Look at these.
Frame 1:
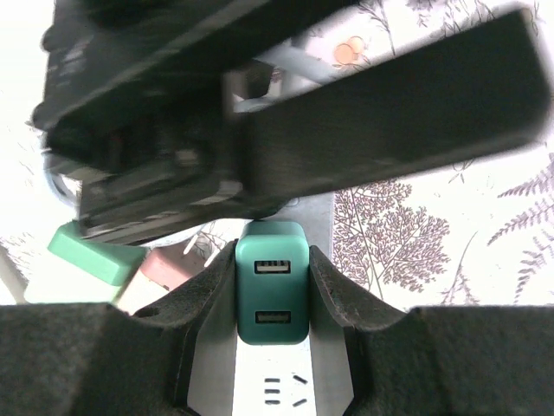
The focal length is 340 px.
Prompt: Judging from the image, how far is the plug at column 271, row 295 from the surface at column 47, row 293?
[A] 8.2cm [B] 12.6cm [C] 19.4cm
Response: B

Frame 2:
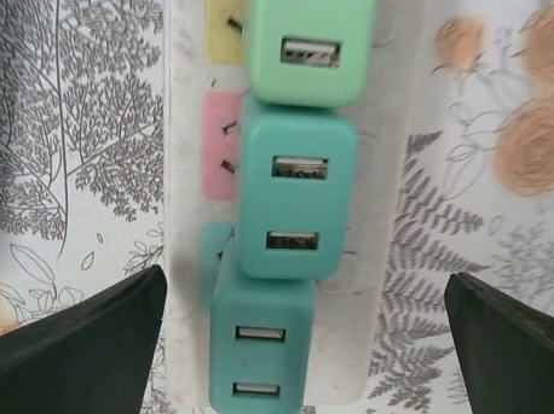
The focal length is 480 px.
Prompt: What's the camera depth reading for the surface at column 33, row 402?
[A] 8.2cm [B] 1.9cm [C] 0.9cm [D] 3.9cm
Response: A

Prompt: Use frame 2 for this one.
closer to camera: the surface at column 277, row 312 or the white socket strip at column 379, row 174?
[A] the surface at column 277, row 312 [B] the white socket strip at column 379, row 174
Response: A

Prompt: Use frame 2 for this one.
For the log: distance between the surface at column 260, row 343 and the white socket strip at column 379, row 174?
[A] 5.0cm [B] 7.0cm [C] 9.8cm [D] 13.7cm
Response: B

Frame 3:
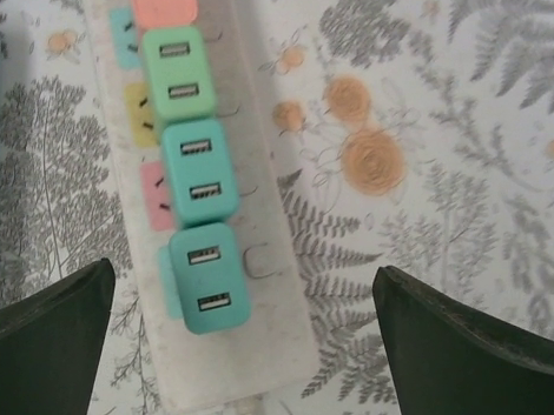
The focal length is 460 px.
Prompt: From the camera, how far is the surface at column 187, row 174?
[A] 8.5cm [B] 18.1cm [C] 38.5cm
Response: B

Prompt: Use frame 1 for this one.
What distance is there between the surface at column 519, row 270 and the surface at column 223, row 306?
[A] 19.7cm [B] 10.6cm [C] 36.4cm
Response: A

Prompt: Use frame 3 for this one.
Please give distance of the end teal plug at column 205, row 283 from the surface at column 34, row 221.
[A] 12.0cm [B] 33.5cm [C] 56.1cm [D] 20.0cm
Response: A

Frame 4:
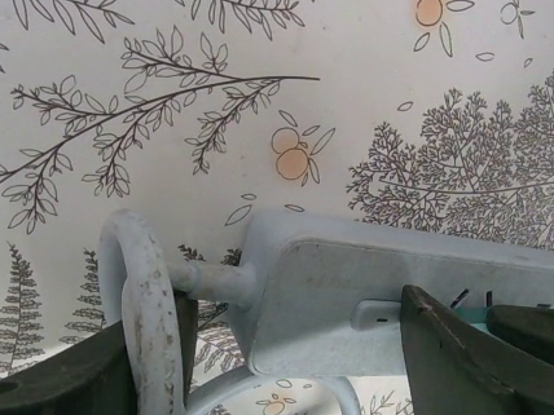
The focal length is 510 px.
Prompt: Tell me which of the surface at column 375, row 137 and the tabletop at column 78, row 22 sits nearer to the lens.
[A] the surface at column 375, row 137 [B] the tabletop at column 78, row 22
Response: B

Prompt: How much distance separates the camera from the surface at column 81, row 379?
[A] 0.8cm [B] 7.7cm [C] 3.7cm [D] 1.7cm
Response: B

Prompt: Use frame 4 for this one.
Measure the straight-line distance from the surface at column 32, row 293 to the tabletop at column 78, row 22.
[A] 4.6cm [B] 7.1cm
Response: B

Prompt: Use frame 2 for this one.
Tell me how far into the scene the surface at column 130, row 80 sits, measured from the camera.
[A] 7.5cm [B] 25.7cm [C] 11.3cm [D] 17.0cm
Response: D

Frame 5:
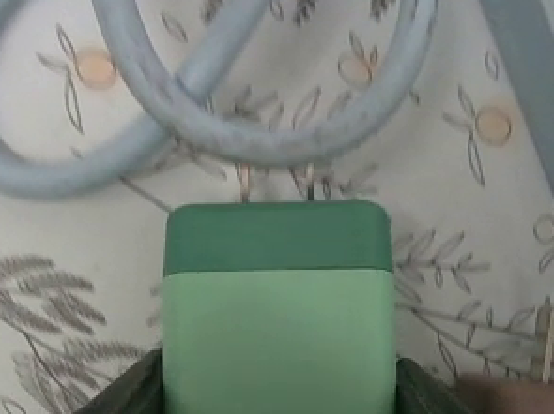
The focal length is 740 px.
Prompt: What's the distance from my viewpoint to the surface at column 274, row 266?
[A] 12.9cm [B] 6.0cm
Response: A

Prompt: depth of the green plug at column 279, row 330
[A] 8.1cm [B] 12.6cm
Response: B

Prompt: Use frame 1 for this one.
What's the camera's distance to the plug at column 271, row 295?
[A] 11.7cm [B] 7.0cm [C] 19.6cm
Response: A

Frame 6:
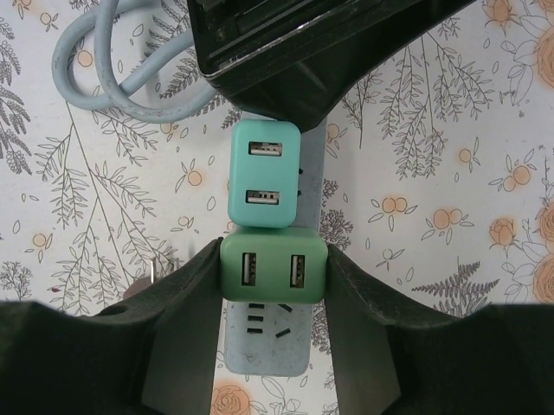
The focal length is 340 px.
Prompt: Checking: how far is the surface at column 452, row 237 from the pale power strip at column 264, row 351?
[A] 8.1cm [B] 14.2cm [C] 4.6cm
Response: B

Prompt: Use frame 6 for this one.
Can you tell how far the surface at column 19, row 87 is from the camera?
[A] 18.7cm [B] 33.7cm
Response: A

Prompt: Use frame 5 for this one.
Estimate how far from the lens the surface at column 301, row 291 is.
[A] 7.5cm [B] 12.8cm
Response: B

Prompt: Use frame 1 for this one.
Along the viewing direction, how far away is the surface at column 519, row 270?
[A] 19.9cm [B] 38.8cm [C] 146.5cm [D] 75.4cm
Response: A

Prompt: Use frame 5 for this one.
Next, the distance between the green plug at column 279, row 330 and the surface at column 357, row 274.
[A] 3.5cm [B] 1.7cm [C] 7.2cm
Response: B

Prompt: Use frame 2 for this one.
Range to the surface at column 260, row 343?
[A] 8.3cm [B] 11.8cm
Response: B

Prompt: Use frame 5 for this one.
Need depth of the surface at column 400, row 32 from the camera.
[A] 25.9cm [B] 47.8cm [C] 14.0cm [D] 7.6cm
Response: C

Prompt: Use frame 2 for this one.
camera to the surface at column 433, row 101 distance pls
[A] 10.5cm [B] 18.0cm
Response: B

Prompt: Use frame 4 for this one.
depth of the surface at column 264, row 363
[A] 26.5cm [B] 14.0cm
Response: B

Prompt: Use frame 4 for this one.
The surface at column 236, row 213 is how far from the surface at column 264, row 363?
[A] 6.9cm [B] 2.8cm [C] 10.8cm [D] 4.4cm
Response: D

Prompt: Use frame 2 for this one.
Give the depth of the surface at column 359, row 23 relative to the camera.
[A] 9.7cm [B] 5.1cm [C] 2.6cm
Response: A

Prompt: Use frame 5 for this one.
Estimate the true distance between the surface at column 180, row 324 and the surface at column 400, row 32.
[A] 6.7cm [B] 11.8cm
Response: A

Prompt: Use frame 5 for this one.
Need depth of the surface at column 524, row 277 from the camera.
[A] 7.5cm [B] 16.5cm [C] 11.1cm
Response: B

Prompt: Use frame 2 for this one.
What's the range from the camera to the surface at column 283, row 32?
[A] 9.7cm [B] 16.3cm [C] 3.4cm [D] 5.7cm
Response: A

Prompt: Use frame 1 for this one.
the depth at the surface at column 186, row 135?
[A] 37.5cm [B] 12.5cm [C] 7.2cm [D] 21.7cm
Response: C

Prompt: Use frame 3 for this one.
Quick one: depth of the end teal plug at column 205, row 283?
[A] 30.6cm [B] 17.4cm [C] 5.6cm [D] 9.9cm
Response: B

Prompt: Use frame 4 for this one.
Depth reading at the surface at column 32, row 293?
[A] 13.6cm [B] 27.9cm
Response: A

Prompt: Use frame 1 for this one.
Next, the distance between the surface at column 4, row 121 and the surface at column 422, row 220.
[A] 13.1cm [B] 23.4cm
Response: B

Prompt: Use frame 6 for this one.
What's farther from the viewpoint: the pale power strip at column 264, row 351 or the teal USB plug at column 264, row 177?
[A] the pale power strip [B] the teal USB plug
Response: A

